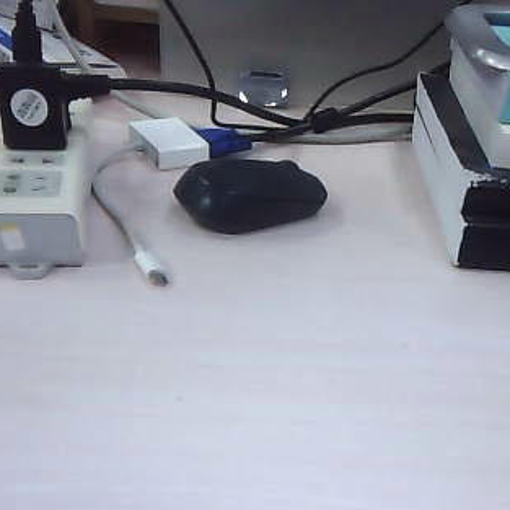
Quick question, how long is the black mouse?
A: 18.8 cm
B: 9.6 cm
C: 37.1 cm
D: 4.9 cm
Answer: B
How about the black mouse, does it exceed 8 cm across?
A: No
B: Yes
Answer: A
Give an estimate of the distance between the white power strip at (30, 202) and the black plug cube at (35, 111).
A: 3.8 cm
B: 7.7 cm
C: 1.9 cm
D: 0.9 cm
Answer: B
